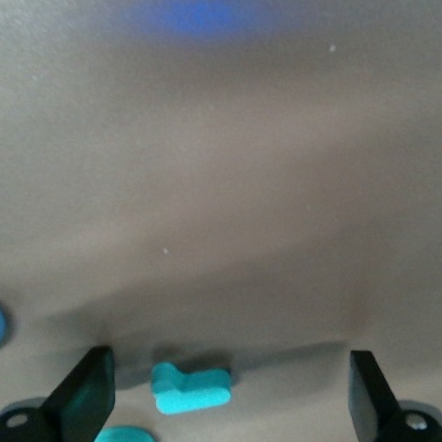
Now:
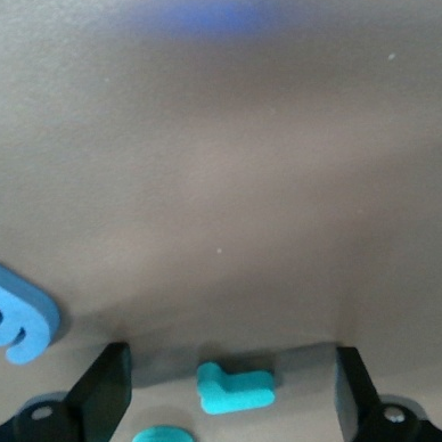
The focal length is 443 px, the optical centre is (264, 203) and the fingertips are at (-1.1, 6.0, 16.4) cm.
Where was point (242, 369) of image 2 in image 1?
[199, 368]
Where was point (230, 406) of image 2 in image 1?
[186, 405]
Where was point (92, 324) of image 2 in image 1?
[41, 328]
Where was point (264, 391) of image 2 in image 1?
[220, 389]
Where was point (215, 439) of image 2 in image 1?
[176, 437]
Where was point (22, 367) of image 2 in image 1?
out of view
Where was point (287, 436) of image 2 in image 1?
[249, 432]
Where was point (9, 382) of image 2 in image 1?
out of view
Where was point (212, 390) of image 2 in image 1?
[166, 389]
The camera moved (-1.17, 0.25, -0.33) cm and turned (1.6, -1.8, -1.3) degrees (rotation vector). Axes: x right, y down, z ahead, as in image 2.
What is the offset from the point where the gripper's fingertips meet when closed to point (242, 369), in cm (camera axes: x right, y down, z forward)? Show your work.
Match in image 1: (199, 368)
Lens distortion: small
Without the rotation = (199, 368) rotated by (-1.6, 1.8, 1.3) degrees = (209, 380)
Parallax in x = 209 − 242 = -33 px
Pixels from centre = 209 − 264 = -55 px
Depth = (focal length × move right − pixels from centre × move ahead) ÷ parallax = (443 × (-1.17) − (-55) × (-0.33)) ÷ (-33) = (-518.31 − 18.15) ÷ (-33) = -536.46 ÷ (-33) = 16.3 cm
Right of the camera = (x − centre x) × depth ÷ focal length = (242 − 264) × 16.3 ÷ 443 = -0.8 cm
Down from the camera = (y − centre y) × depth ÷ focal length = (369 − 203) × 16.3 ÷ 443 = 6.1 cm
From the fingertips = (right, down, depth) − fingertips = (-0.8, 6.1, 16.3) − (-1.1, 6.0, 16.4) = (0.3, 0.1, -0.1) cm
Would the fingertips close on that exact spot? yes
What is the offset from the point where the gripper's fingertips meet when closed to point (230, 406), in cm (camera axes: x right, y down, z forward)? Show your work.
Match in image 1: (186, 405)
Lens distortion: small
Without the rotation = (186, 405) rotated by (-1.6, 1.8, 1.3) degrees = (195, 417)
Parallax in x = 195 − 230 = -35 px
Pixels from centre = 195 − 264 = -69 px
Depth = (focal length × move right − pixels from centre × move ahead) ÷ parallax = (443 × (-1.17) − (-69) × (-0.33)) ÷ (-35) = (-518.31 − 22.77) ÷ (-35) = -541.08 ÷ (-35) = 15.5 cm
Right of the camera = (x − centre x) × depth ÷ focal length = (230 − 264) × 15.5 ÷ 443 = -1.2 cm
Down from the camera = (y − centre y) × depth ÷ focal length = (406 − 203) × 15.5 ÷ 443 = 7.1 cm
From the fingertips = (right, down, depth) − fingertips = (-1.2, 7.1, 15.5) − (-1.1, 6.0, 16.4) = (-0.1, 1.1, -0.9) cm
Would the fingertips close on that exact spot? maybe
